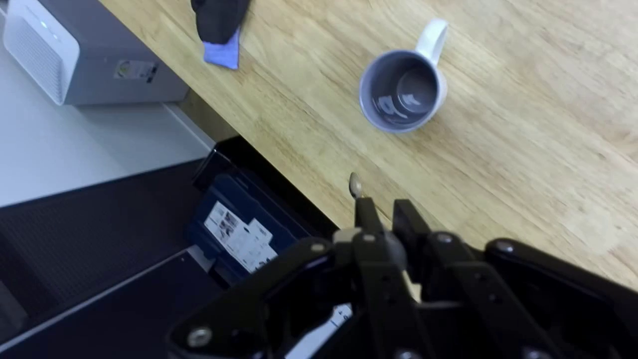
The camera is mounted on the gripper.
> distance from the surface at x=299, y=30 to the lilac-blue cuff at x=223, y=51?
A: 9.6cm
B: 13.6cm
B
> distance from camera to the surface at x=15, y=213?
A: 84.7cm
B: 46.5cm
A
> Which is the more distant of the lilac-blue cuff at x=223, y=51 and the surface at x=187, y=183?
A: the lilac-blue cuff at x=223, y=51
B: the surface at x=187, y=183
B
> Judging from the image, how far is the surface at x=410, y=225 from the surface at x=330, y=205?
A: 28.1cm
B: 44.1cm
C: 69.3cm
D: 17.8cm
B
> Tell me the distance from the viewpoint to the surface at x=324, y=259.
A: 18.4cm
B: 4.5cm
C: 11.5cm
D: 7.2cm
C
